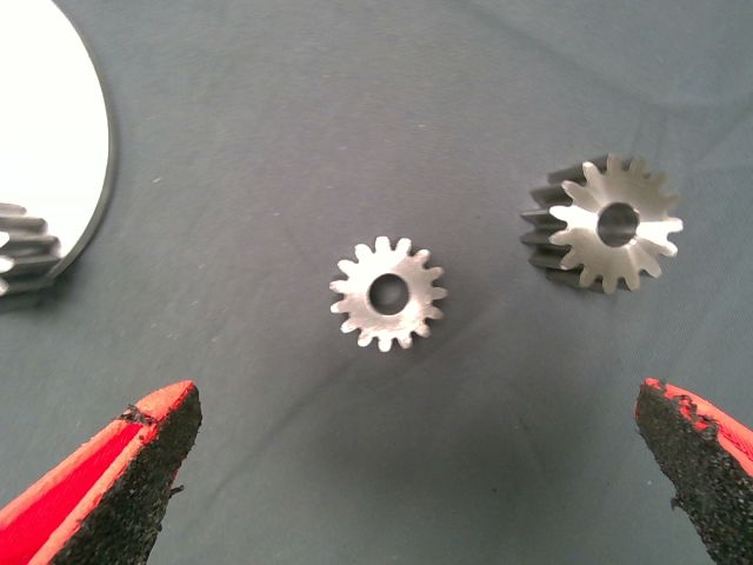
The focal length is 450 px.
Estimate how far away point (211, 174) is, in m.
0.18
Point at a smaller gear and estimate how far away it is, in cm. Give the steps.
Pixel: (385, 261)
Edge pixels: (388, 239), (388, 350)
Size in the image = 350 − 239 = 111 px
True size ≈ 4.2 cm
Distance = focal length × true size / size in the image = 450 × 4.2 / 111 = 17.0 cm
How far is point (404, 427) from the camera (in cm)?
20.0
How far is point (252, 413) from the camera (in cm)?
19.4
